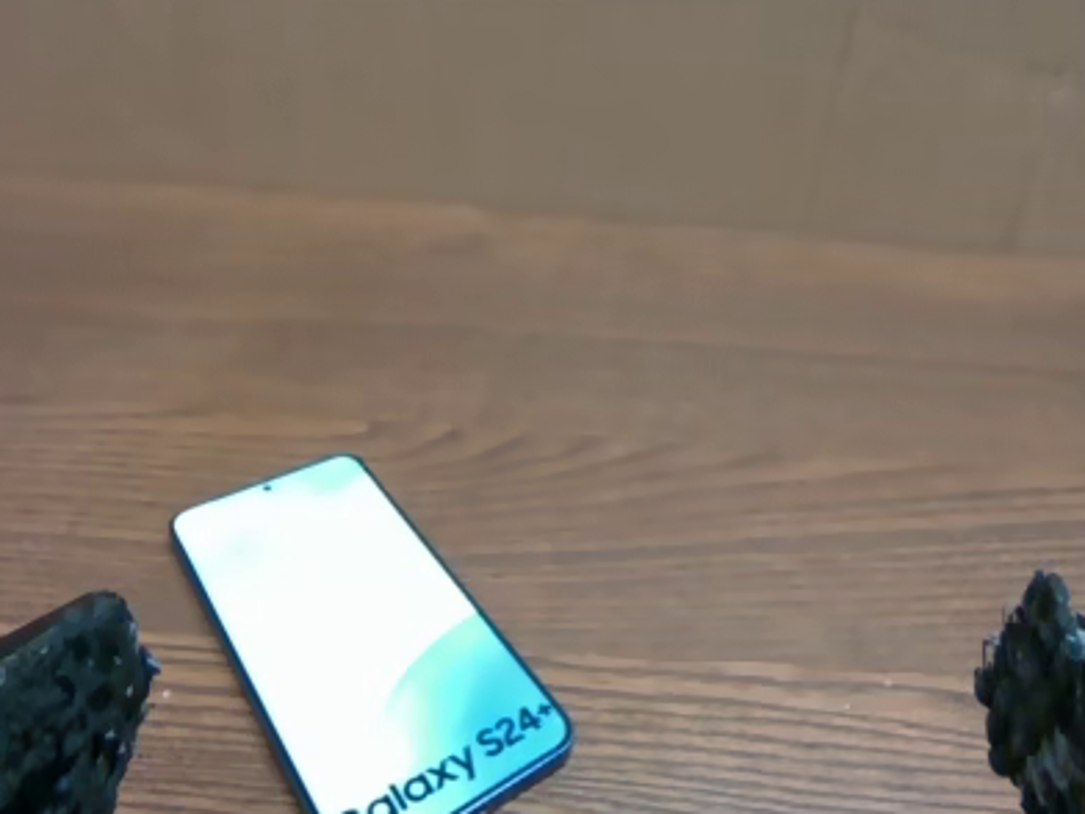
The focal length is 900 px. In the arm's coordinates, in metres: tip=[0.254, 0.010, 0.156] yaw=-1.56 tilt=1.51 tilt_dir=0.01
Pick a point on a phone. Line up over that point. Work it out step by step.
Phone: at (366, 632)
Going straight down, the gripper lands: below the image
Offset right in the image ~ -0.057 m
Offset up in the image ~ 0.137 m
Image right, in the arm's axes = (cos(yaw), sin(yaw)) = (cos(-1.56), sin(-1.56)) = (0.011, -1.000)
Image up, in the arm's axes = (-sin(yaw), cos(yaw)) = (1.000, 0.011)
Move = offset right * image right + offset up * image up = -0.057 * (0.011, -1.000) + 0.137 * (1.000, 0.011) = (0.136, 0.059) m
Goal = tip + move = (0.254, 0.010) + (0.136, 0.059) = (0.390, 0.069) m
Length of the move = sqrt(0.136**2 + 0.059**2) = 0.148 m
Lined up before moving (within 0.02 m)? 0.148 >= 0.02, so no
